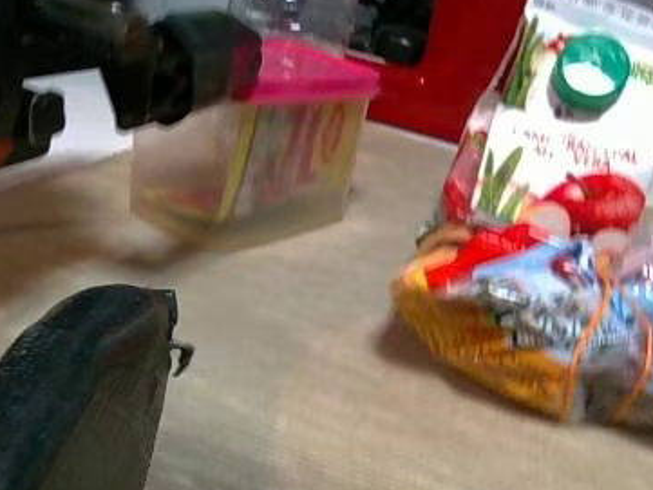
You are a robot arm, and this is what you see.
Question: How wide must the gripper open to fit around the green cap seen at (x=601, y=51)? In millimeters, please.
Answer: 27 millimeters

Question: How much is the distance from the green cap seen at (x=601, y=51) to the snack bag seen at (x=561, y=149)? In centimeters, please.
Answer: 4.0 centimeters

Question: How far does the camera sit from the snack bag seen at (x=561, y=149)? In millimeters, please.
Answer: 285 millimeters

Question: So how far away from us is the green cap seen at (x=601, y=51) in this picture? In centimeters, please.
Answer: 27.8 centimeters

